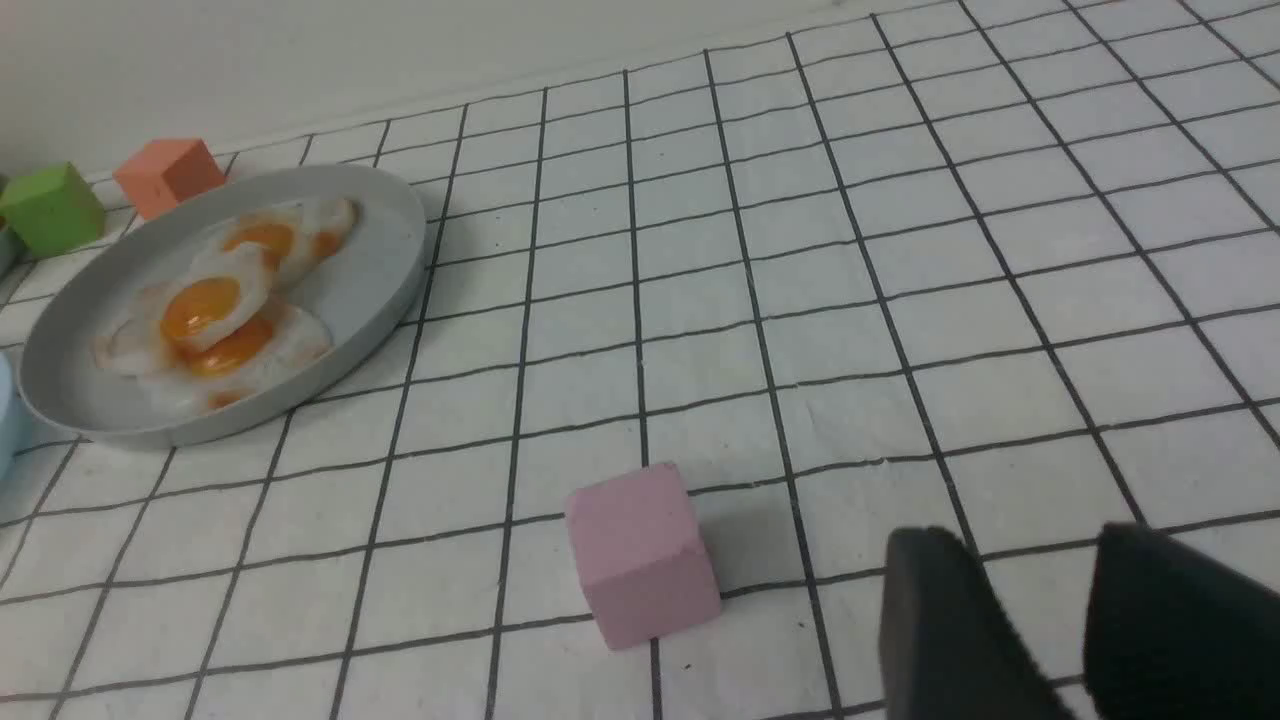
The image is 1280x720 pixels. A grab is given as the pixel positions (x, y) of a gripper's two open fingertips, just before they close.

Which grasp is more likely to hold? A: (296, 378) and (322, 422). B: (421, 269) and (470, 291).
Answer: A

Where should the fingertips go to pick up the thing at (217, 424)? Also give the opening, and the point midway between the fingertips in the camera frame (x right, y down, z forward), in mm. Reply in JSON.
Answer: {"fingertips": [[223, 399], [242, 468]], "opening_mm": 47, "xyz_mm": [-168, 22, 358]}

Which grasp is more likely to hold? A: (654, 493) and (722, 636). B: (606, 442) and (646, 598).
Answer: A

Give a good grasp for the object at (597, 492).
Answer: [[556, 604], [741, 541]]

